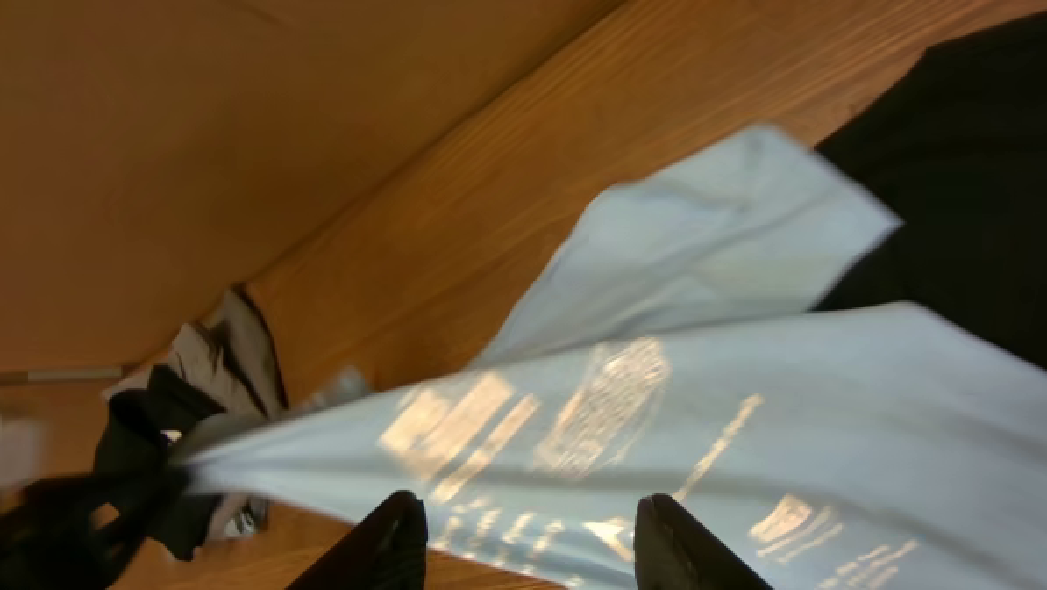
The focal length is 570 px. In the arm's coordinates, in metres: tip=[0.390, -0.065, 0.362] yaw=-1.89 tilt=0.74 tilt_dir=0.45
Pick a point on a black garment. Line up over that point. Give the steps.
Black garment: pixel (967, 148)
Where the gripper would land: (804, 397)
Offset right in the picture: about 0.101 m
Offset up in the picture: about 0.164 m
Picture right, in the arm's axes = (cos(yaw), sin(yaw)) = (cos(-1.89), sin(-1.89)) = (-0.314, -0.949)
Picture up, in the arm's axes = (-sin(yaw), cos(yaw)) = (0.949, -0.314)
Move = offset right * picture right + offset up * picture up = 0.101 * (-0.314, -0.949) + 0.164 * (0.949, -0.314) = (0.124, -0.147) m
New position = tip + move = (0.390, -0.065) + (0.124, -0.147) = (0.514, -0.212) m
Length of the move = sqrt(0.124^2 + (-0.147)^2) = 0.192 m
Lined up before the move (within 0.02 m)? 0.192 >= 0.02, so no
